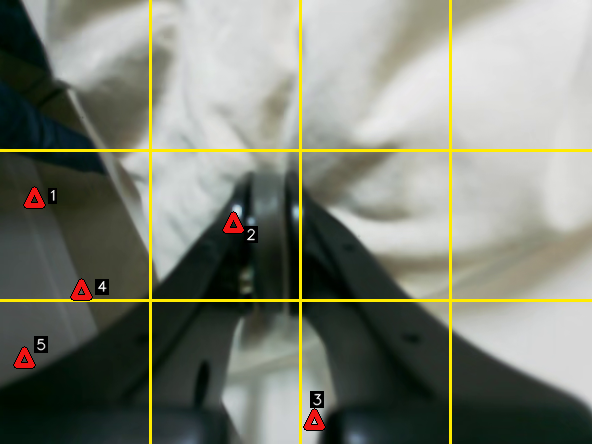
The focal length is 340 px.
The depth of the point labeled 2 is 9.3 cm.
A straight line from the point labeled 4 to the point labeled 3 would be 154.1 cm long.
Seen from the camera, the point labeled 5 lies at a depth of 113.8 cm.
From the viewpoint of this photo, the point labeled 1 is 138.6 cm away.
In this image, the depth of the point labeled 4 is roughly 136.6 cm.
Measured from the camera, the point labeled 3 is 13.6 cm away.
